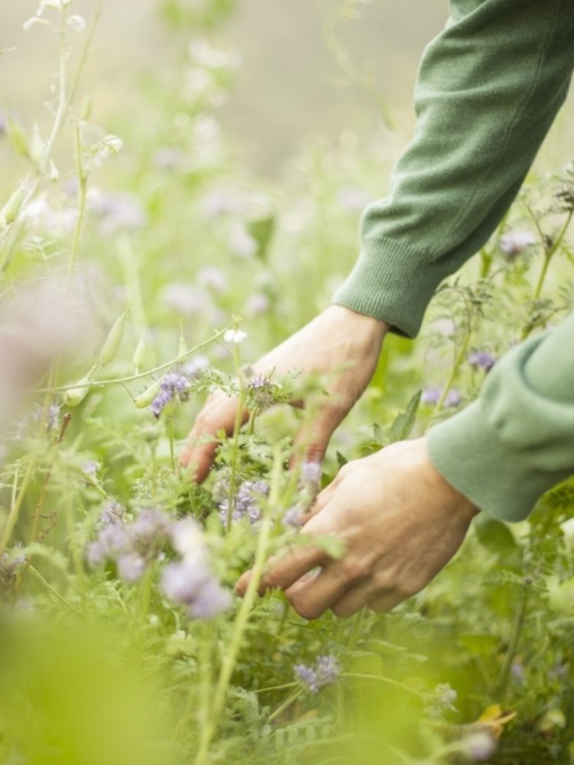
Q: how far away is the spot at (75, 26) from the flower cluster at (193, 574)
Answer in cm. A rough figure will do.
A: 44 cm.
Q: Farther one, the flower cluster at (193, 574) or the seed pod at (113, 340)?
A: The seed pod.
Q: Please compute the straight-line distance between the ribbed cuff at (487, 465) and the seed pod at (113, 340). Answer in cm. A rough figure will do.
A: 26 cm.
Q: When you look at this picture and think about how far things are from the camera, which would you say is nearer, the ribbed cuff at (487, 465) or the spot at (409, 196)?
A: The ribbed cuff at (487, 465).
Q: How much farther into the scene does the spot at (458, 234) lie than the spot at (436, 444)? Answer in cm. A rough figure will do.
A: 27 cm.
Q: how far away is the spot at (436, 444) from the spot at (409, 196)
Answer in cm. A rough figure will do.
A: 34 cm.
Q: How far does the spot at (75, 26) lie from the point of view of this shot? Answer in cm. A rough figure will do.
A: 96 cm.
